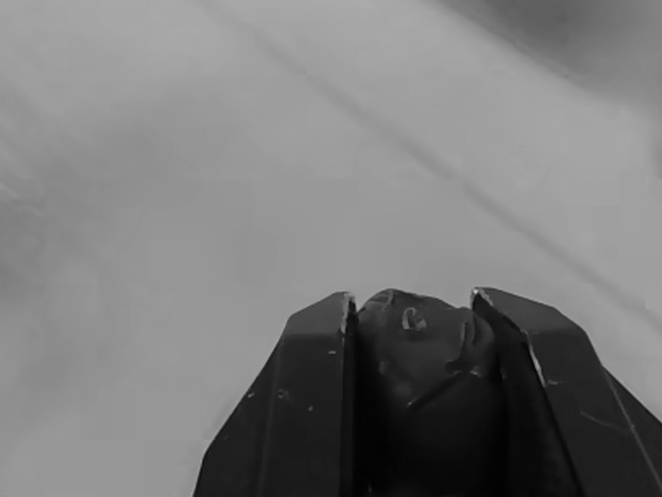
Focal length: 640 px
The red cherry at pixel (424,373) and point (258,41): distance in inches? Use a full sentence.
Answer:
The distance of the red cherry at pixel (424,373) from point (258,41) is about 13.3 inches.
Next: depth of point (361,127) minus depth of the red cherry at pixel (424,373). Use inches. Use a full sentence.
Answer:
Relative to the red cherry at pixel (424,373), point (361,127) is further back by 10.4 inches.
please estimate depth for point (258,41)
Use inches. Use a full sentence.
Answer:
From the lens, point (258,41) is about 14.9 inches away.
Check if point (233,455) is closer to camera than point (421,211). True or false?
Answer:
True
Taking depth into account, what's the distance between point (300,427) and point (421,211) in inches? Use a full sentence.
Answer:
From point (300,427) to point (421,211) it is 9.9 inches.
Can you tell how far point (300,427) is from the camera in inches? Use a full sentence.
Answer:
From the lens, point (300,427) is about 2.5 inches away.
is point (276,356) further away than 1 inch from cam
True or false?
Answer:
True
